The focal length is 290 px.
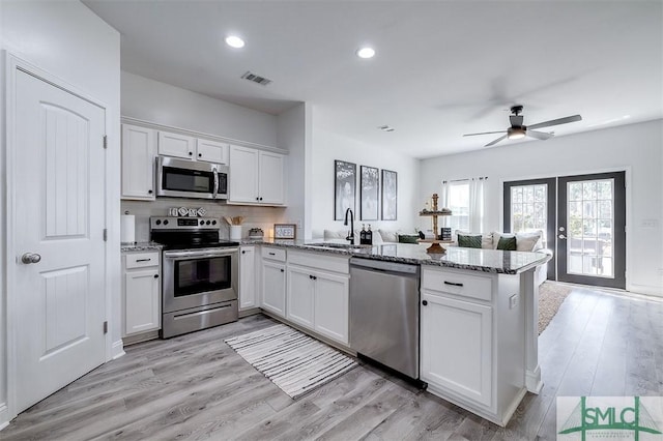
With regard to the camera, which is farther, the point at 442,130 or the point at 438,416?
the point at 442,130

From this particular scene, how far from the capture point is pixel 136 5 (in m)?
2.20

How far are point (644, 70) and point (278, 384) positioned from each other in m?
4.75

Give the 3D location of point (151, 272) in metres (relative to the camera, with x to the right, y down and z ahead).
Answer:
(-1.70, 0.50, 2.79)

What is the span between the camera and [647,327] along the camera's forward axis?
10.6 feet

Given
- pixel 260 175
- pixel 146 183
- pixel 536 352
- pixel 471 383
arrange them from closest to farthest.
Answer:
1. pixel 471 383
2. pixel 536 352
3. pixel 146 183
4. pixel 260 175

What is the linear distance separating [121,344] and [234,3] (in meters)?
2.90

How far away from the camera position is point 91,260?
226 centimetres

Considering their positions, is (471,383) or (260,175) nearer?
(471,383)

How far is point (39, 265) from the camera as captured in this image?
188 centimetres

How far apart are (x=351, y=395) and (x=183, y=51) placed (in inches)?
128

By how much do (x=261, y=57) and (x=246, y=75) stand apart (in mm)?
445

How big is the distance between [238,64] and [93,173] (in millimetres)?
1695

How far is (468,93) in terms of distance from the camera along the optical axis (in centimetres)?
369

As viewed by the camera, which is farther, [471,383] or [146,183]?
[146,183]

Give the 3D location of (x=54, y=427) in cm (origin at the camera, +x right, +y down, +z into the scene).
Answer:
(-155, 116, 165)

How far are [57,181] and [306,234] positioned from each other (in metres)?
2.56

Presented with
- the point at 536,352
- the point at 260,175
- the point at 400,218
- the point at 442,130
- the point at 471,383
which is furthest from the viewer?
the point at 400,218

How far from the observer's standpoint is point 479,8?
2.19 m

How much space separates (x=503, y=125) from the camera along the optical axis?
4961 millimetres

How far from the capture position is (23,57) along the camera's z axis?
1.80 metres

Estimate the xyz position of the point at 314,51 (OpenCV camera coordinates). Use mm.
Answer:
(-161, -1597, 2777)

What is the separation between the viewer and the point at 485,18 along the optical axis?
7.52 ft
